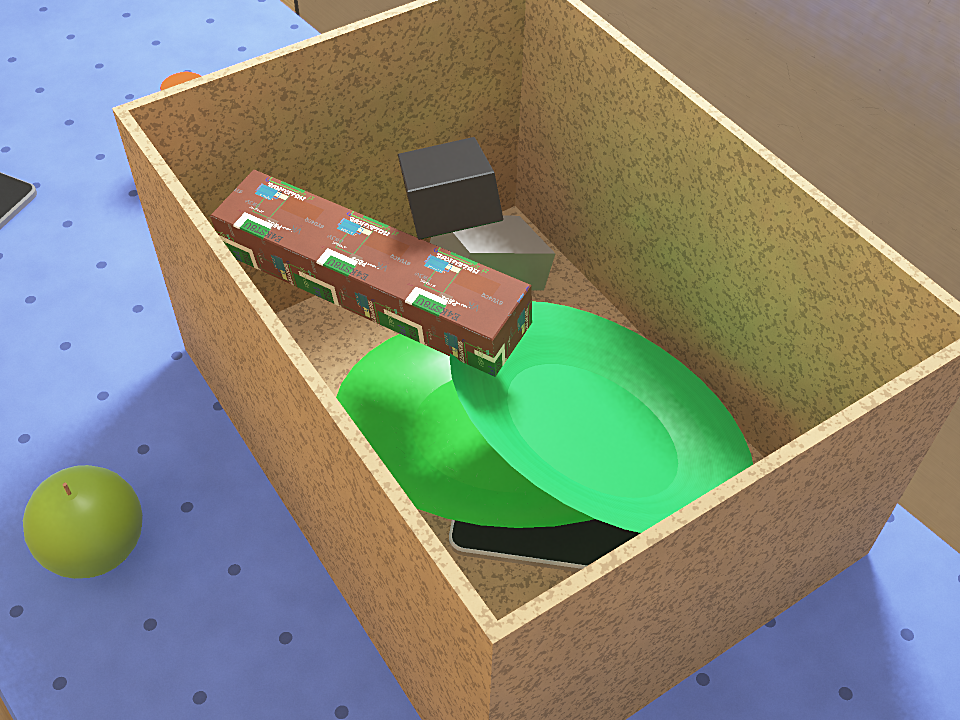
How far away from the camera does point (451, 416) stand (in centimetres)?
74.3

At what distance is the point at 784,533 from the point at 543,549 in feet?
0.58

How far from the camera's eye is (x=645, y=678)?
0.60m

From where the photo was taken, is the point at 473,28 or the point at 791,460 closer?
the point at 791,460

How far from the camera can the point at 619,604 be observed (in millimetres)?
488

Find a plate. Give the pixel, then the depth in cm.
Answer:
[603, 419], 67.0 cm

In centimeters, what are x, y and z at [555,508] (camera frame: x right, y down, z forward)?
(4.5, 8.8, 64.9)

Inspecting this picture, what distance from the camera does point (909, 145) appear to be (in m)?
0.92

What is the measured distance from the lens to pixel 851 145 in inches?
37.99

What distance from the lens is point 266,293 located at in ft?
2.65

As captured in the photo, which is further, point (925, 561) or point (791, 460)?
point (925, 561)

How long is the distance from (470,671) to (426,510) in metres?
0.17

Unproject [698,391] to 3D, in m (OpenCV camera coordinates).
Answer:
(0.142, 0.021, 0.711)

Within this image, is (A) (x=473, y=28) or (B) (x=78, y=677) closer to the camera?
(B) (x=78, y=677)

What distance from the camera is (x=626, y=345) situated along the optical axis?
0.72m

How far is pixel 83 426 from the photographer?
0.76 m

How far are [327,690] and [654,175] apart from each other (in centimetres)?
38.4
